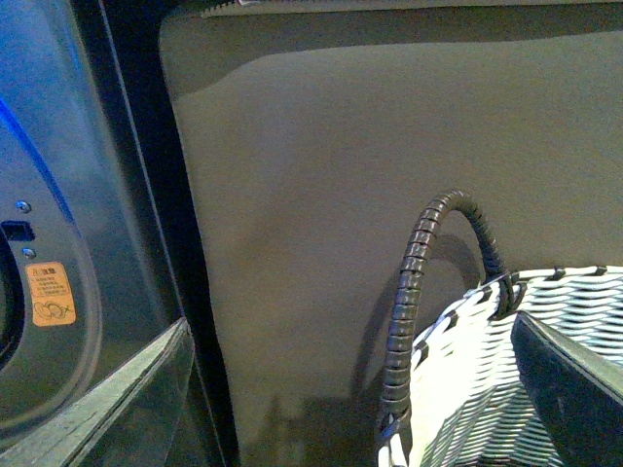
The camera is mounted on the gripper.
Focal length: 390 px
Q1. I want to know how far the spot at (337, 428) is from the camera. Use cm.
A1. 36.5 cm.

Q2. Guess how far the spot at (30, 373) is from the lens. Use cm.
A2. 34.2 cm.

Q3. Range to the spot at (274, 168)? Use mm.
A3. 253 mm.

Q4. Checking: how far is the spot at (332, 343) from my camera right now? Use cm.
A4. 32.0 cm.

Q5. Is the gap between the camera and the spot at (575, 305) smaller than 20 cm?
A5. No.

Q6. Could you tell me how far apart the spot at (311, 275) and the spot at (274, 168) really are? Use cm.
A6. 8.7 cm.

